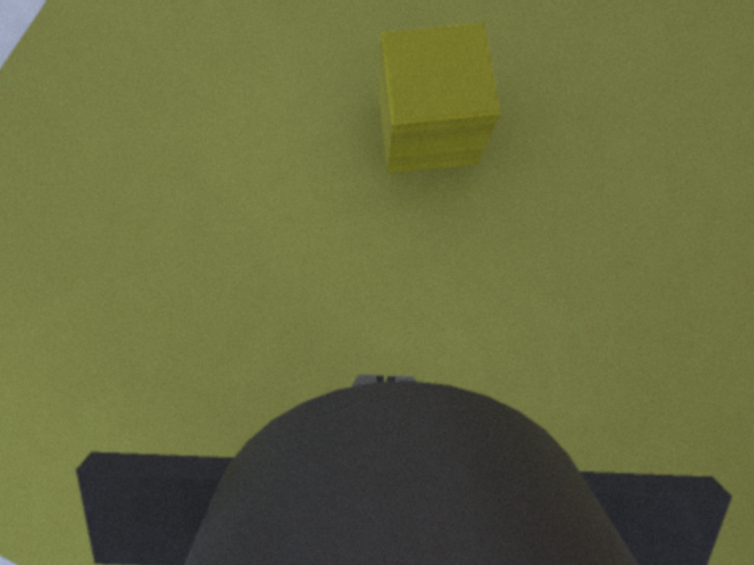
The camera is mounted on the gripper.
hand lined up w/ the cube to within 4 centimetres?
No
How far left or right, up or down, and forward or back must the fingertips move to reach the spot at (321, 7)?
2.8 centimetres to the left, 12.4 centimetres up and 14.1 centimetres forward in the hand's frame.
up or down, end-effector frame, gripper line to the spot at (492, 0), how far
You need 12.6 centimetres up.
You're looking through the wrist camera. How would you move to aim straight at the spot at (123, 75)?
Needs 12.0 centimetres to the left and 9.2 centimetres up to point at the spot at (123, 75).
Along the gripper's pointing direction, would the cube lie beyond a 3 centimetres advance?
Yes
